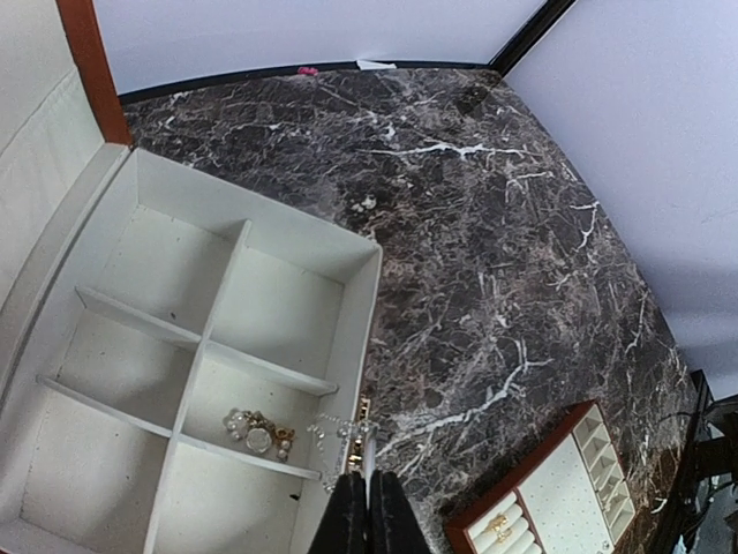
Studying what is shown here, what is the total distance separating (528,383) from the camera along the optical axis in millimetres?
339

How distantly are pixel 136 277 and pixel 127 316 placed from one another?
41mm

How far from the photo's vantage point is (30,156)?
0.134 m

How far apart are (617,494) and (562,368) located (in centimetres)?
15.3

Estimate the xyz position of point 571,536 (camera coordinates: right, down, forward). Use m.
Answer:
(0.185, 0.224, 0.261)

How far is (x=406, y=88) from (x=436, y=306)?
0.289 meters

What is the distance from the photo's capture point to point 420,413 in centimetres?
28.0

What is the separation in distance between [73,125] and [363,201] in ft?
0.782

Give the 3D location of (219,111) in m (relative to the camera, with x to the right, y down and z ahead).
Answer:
(-0.123, -0.148, 0.315)

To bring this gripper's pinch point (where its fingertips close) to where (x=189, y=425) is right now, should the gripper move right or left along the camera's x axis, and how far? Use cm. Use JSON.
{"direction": "left", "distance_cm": 10.1}

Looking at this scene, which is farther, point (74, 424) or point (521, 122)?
point (521, 122)

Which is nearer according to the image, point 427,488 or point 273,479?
point 273,479

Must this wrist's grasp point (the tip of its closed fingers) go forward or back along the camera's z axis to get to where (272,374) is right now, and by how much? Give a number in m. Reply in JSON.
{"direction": "forward", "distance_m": 0.125}

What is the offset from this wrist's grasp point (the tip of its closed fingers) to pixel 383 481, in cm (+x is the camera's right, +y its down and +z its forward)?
(0.3, -0.7, -0.9)

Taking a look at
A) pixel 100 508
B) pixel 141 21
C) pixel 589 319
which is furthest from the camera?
pixel 589 319

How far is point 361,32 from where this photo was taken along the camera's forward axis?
0.415 metres

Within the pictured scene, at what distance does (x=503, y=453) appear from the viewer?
29.6 cm

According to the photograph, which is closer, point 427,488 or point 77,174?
point 77,174

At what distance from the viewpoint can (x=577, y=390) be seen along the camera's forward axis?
36.6 centimetres

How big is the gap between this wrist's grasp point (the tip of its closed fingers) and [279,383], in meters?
0.152

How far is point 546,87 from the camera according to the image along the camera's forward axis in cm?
63.6

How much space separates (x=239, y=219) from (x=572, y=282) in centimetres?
39.4

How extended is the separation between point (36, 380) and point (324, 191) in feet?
0.838

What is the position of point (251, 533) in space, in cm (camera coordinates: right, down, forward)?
(-6.3, 14.9, 19.3)

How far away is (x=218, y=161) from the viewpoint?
294 mm

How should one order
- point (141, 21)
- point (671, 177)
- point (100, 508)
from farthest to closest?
point (671, 177) > point (141, 21) > point (100, 508)

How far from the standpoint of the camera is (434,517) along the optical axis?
0.248 metres
